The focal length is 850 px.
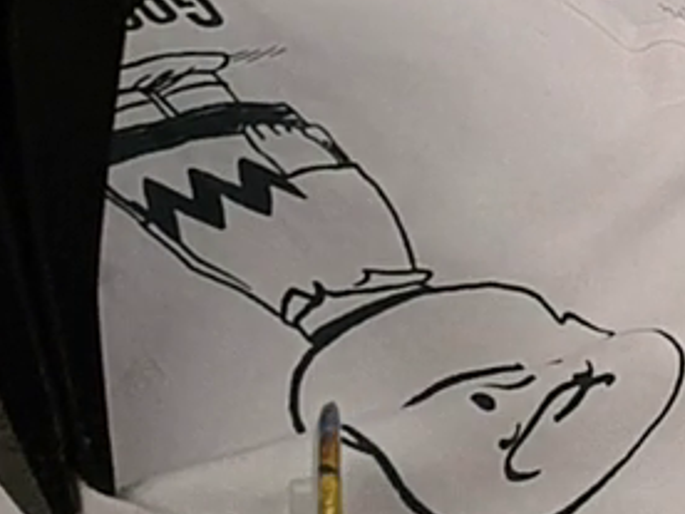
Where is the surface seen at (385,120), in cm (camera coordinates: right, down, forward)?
(1.4, -4.5, 27.8)

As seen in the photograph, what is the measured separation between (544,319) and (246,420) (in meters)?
0.089

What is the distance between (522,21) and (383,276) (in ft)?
0.623

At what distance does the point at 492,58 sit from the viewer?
0.329 m

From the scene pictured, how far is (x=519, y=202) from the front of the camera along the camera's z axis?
26.2cm

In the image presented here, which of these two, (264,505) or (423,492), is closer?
(264,505)

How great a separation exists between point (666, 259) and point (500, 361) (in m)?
0.082

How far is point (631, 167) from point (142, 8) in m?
0.187

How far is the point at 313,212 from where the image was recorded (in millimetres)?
236

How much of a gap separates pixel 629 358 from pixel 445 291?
54mm

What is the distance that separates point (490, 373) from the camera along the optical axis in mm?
208

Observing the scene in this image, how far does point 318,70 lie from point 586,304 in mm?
124

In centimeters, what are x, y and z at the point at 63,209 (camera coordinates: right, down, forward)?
(-3.8, -0.6, 11.2)

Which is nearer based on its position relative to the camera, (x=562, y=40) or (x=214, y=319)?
(x=214, y=319)

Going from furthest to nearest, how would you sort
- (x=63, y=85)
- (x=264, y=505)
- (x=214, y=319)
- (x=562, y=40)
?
(x=562, y=40), (x=214, y=319), (x=264, y=505), (x=63, y=85)

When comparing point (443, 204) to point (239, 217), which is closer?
point (239, 217)

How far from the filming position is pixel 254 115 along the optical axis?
26.3 centimetres

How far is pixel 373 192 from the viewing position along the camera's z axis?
9.81 inches

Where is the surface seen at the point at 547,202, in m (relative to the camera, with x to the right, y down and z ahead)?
(0.065, -0.017, 0.266)

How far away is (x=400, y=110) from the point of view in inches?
11.22

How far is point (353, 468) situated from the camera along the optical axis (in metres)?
0.180

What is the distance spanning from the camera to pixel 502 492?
7.21 inches

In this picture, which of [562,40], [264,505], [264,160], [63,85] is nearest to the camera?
[63,85]
